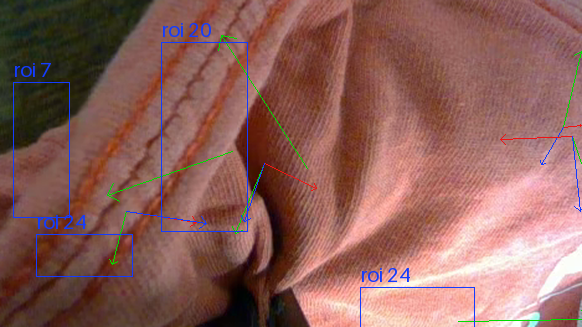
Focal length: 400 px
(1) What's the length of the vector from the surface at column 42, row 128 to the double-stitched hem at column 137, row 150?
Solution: About 0.02 m.
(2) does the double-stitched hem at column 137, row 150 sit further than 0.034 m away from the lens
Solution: Yep.
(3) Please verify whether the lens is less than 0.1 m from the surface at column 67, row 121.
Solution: Yep.
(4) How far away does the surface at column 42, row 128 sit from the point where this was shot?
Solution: About 0.07 m.
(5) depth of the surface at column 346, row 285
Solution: About 0.10 m.
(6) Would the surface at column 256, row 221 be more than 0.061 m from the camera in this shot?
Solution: Yep.
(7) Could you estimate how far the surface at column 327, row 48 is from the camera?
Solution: About 0.09 m.
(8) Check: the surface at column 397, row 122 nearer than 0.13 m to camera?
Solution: Yep.
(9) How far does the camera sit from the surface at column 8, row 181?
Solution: About 0.07 m.
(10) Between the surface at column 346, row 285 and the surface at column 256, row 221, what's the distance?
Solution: About 0.03 m.
